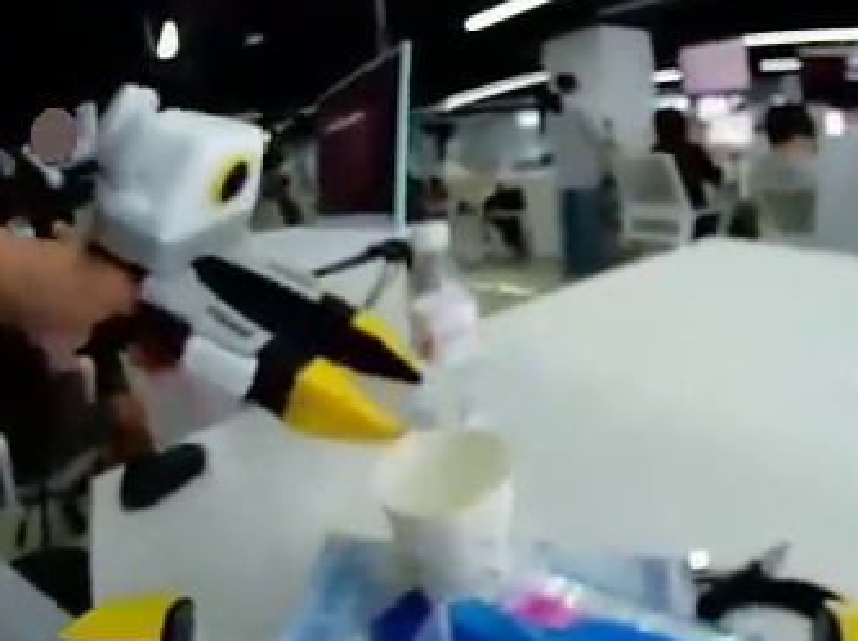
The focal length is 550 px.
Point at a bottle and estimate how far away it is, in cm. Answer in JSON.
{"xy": [444, 315], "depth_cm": 44.7}
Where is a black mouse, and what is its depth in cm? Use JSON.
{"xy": [150, 477], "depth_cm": 42.9}
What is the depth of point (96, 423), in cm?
133.4
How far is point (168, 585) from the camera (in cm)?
31.7
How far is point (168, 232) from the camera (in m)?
0.198
